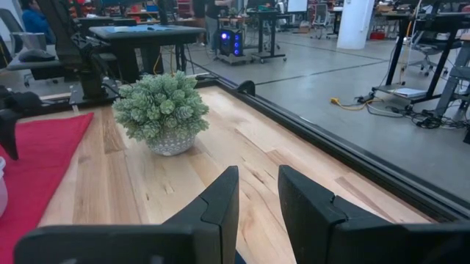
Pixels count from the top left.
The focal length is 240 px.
### How broad is the potted plant at pixel [160, 108]? Reply in plain English.
Looks like 12.7cm.

### What distance is the potted plant at pixel [160, 108] from the camera at? Reply in plain English.
The potted plant at pixel [160, 108] sits about 35.3cm away.

